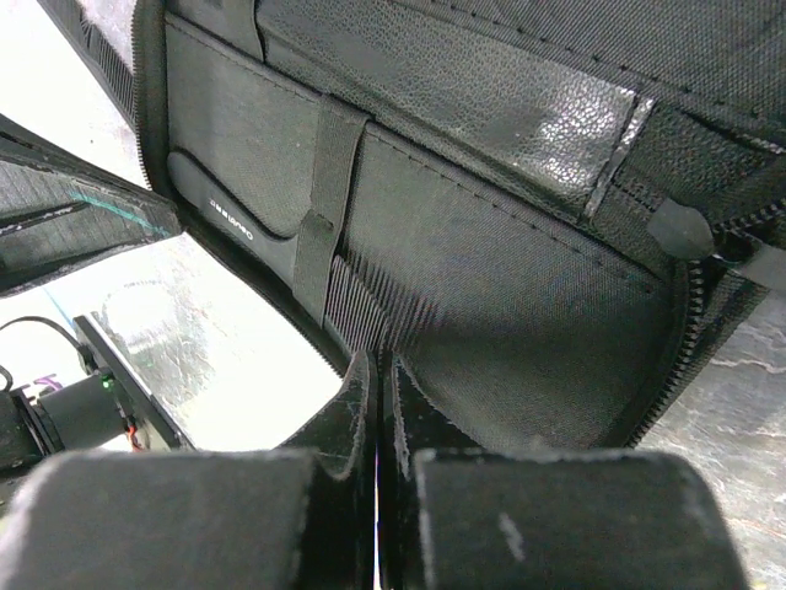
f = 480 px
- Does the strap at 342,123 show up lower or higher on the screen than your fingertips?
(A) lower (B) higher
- (B)
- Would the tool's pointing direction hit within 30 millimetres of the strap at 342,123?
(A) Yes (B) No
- (B)
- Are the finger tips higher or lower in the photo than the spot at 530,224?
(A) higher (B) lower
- (B)
